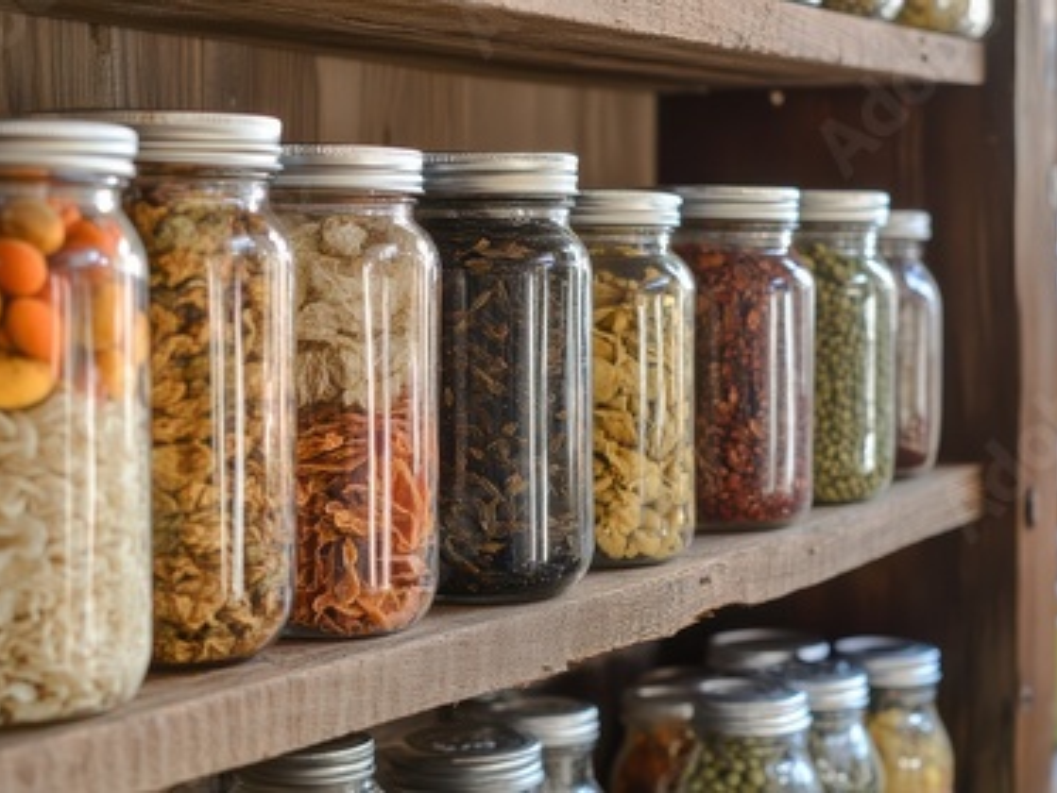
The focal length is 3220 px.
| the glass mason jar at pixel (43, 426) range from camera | 1.3 m |
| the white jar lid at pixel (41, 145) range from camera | 1.3 m |
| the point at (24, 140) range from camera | 1.3 m |
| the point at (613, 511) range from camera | 1.7 m |
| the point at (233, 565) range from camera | 1.4 m |
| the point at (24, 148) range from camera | 1.3 m |
